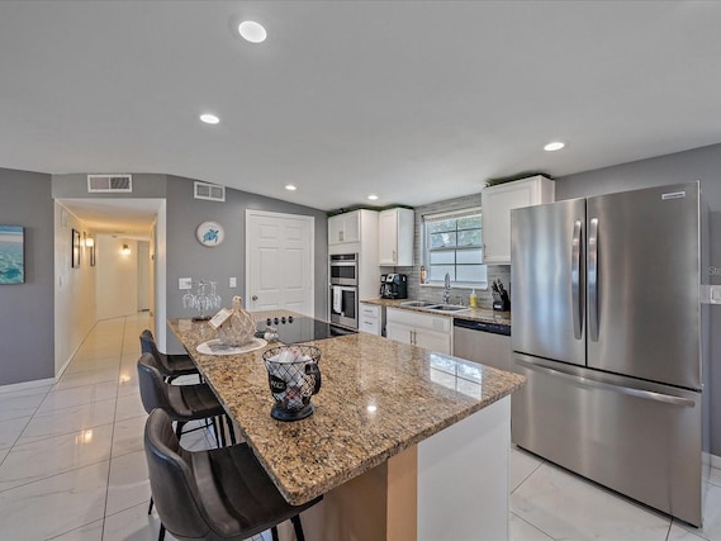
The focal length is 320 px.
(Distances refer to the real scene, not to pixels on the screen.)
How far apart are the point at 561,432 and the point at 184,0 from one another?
3150 mm

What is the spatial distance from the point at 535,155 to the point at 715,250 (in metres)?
1.35

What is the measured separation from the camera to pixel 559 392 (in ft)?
7.30

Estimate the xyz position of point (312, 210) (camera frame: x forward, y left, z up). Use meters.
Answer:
(4.98, 0.76, 0.93)

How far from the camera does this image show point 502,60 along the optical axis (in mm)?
1537

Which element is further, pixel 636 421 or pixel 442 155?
pixel 442 155

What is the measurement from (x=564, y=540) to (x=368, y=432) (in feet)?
5.16

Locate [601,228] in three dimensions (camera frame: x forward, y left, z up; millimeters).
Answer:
(2014, -1459, 257)

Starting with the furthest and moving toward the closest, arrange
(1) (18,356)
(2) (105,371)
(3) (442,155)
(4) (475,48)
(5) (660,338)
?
(2) (105,371), (1) (18,356), (3) (442,155), (5) (660,338), (4) (475,48)

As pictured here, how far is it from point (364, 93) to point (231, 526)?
2.03 meters

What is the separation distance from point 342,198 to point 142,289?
25.9 feet

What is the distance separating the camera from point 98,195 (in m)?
3.66

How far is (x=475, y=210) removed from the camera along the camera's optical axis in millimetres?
3778

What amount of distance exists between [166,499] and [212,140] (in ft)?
8.59

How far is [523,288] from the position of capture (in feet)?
7.82

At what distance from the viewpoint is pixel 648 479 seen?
74.5 inches

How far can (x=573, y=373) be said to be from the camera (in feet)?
7.04

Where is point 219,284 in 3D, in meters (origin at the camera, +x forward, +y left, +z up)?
(4.15, 1.84, -0.18)

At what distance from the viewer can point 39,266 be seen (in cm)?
351

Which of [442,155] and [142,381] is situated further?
[442,155]

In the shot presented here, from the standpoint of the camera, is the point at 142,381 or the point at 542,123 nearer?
the point at 142,381

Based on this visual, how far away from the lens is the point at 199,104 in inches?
82.8

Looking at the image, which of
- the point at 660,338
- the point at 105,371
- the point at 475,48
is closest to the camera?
the point at 475,48
